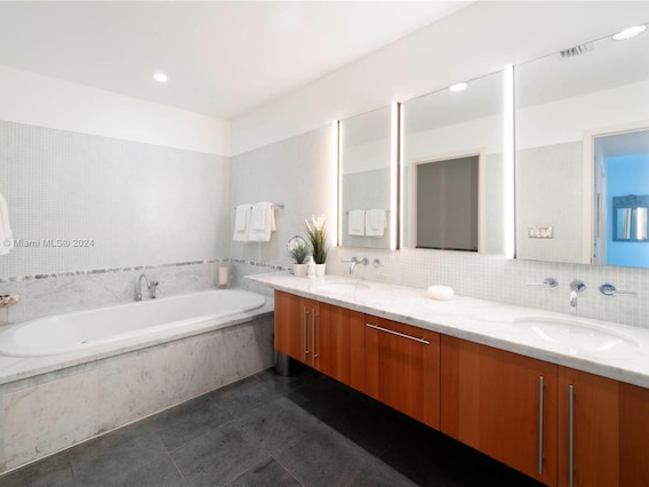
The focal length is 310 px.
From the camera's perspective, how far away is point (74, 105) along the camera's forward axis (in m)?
2.60

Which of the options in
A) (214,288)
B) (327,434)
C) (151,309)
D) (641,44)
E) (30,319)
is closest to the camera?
(641,44)

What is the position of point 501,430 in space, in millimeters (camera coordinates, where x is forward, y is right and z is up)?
(1192, 665, -706)

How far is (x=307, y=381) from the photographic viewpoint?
2491 millimetres

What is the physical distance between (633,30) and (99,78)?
3425 mm

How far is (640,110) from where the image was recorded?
1.31 metres

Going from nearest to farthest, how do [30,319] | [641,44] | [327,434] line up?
[641,44]
[327,434]
[30,319]

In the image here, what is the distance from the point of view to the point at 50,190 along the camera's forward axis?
2.50 m

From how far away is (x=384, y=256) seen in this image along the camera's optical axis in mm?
2253

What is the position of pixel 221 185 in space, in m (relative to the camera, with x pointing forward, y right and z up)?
(3.61, -1.23, 0.68)

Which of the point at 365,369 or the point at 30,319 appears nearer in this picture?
the point at 365,369

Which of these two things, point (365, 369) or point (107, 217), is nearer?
point (365, 369)

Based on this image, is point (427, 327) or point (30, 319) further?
point (30, 319)

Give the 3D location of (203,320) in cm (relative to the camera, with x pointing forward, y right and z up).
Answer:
(235, -93, -60)

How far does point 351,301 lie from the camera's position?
1707 millimetres

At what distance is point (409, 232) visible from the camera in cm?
211

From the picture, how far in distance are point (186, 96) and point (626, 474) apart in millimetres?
3648

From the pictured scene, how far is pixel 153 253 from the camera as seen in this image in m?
3.10

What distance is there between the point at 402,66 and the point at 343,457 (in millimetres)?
2407

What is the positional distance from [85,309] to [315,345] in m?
2.20

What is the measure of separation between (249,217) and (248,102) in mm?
1164

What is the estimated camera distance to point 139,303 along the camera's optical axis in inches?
114

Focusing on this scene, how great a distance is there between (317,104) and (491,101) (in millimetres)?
1418
